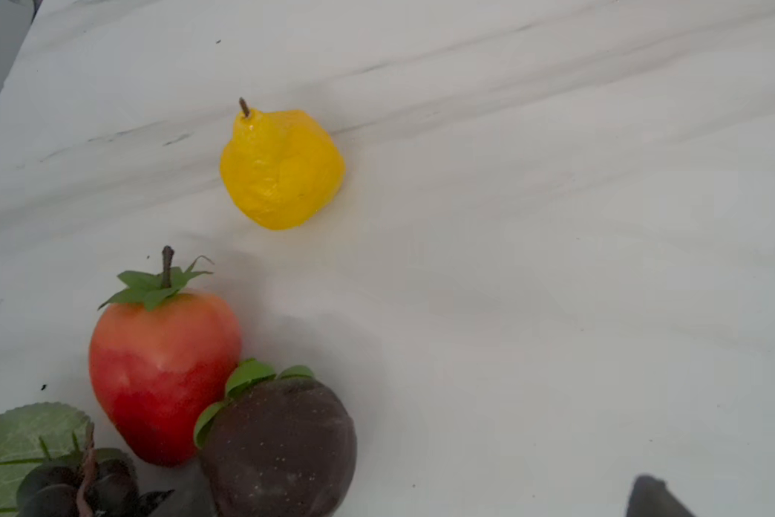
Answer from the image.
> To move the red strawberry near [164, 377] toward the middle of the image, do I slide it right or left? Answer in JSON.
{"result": "right"}
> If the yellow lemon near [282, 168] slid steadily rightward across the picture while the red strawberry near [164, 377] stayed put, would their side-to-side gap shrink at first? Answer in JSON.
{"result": "no"}
